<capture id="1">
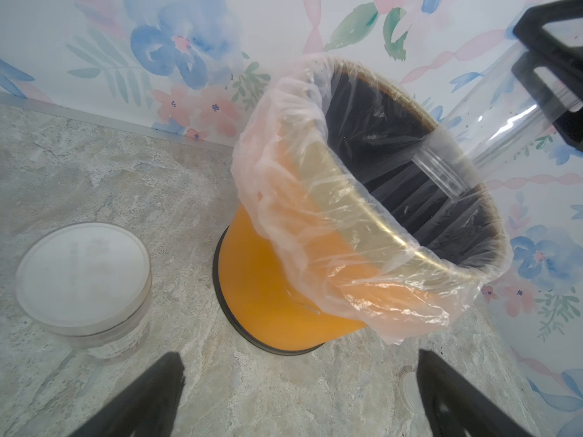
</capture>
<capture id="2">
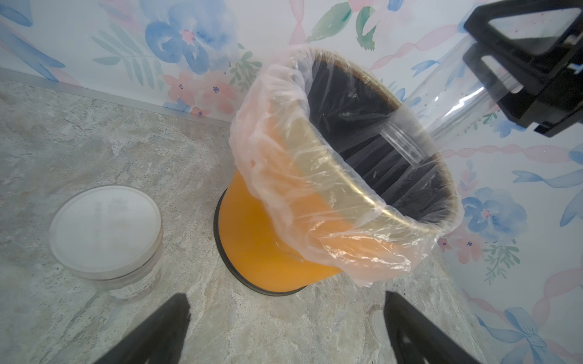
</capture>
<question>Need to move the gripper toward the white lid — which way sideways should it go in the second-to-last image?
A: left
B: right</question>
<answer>A: left</answer>
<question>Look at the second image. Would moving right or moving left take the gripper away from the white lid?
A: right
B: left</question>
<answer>A: right</answer>
